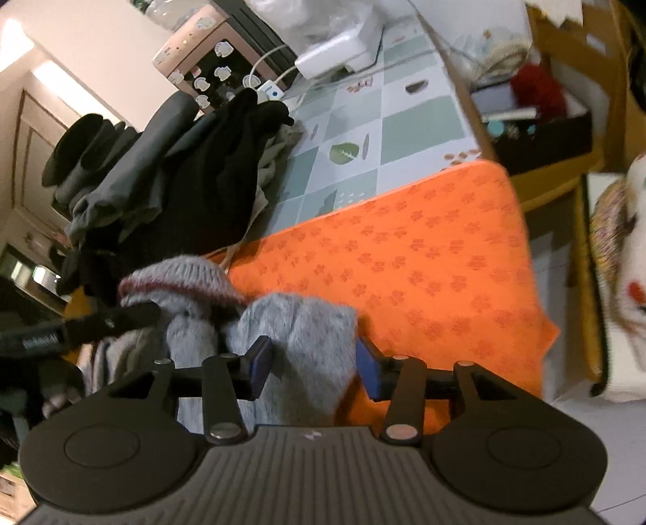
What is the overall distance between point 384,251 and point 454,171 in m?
0.103

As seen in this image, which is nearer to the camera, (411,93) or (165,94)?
(411,93)

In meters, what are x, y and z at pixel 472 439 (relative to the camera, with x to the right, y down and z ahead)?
(0.033, 0.035, 0.049)

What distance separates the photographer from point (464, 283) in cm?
18.8

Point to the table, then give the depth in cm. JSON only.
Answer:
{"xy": [420, 121], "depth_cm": 32.3}

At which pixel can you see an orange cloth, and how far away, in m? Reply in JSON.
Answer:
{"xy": [424, 267], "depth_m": 0.214}

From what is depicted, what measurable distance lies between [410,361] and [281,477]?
0.061 meters

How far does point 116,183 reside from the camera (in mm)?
300

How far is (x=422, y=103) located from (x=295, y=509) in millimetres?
434

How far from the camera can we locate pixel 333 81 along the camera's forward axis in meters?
0.567

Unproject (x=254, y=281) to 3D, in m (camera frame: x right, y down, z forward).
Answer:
(-0.065, 0.013, 0.322)

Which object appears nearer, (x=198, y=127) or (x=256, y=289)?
(x=256, y=289)

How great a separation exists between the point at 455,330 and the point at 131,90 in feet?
4.599

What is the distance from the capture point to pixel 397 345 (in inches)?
7.56

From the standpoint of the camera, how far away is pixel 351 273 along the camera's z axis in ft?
0.827

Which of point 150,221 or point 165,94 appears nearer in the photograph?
point 150,221

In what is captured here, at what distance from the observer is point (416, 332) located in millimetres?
189

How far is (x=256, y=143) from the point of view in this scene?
1.307 feet

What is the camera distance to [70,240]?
32.1 centimetres
